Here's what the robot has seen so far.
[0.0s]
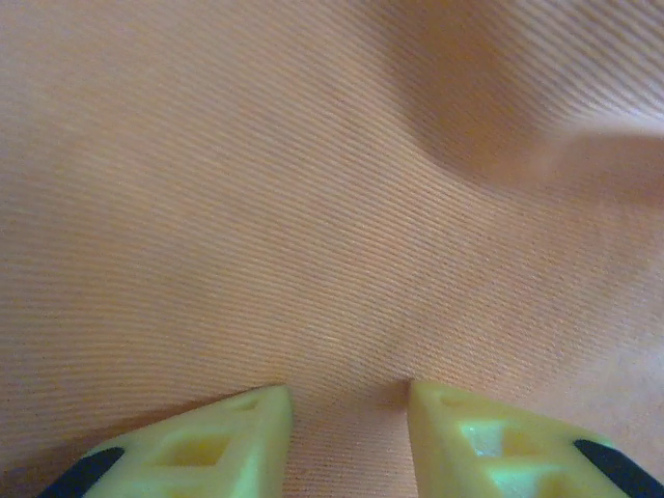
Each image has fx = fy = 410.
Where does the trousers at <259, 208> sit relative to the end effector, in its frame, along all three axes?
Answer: 16 mm left, 46 mm up and 3 mm forward.
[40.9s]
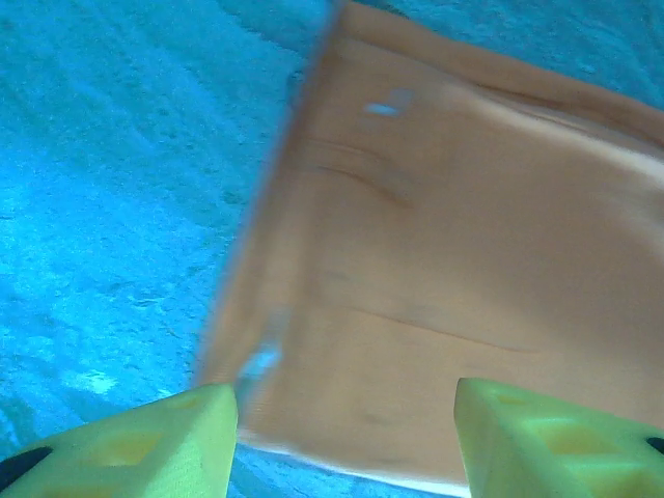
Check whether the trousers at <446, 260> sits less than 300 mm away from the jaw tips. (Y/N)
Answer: Y.
